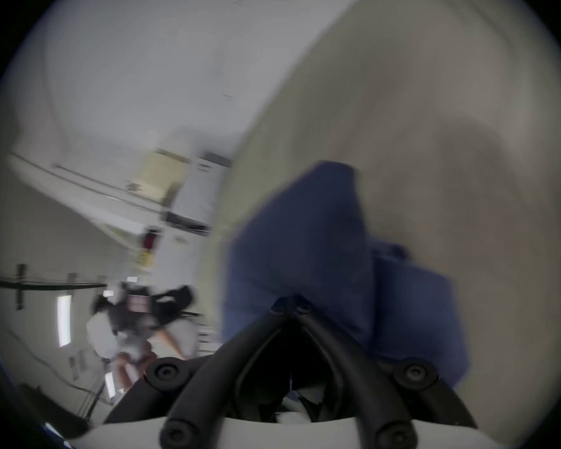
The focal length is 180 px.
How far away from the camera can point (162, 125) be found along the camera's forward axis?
1.195 metres

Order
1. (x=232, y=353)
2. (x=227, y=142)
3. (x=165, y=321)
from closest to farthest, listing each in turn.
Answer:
(x=232, y=353), (x=165, y=321), (x=227, y=142)

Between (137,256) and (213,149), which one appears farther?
(213,149)

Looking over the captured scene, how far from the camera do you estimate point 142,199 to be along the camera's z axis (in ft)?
5.886

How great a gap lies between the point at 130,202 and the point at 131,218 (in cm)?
21.1

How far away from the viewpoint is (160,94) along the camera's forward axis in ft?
2.966

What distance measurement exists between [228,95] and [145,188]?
3.648 feet

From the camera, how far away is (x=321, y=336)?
0.218ft

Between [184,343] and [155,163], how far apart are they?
1531 mm

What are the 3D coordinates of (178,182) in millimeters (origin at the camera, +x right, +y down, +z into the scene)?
(-809, -328, 1263)

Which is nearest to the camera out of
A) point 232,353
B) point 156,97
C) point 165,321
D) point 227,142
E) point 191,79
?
point 232,353

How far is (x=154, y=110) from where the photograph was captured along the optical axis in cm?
103.6

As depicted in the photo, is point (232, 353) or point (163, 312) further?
point (163, 312)

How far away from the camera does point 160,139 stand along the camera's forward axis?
1.347 meters

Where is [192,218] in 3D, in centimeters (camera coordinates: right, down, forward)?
(-65.4, -4.2, 125.0)

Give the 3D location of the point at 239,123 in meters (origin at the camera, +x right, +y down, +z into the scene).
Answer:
(-0.319, -0.753, 1.207)

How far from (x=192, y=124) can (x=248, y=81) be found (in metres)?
0.626

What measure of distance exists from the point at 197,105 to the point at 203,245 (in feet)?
3.366

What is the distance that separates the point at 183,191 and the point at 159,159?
0.584 m

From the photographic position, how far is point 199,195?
1323 mm

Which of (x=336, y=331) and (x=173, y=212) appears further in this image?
(x=173, y=212)

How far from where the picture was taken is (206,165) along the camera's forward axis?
1421mm

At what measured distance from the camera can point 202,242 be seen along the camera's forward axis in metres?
1.244
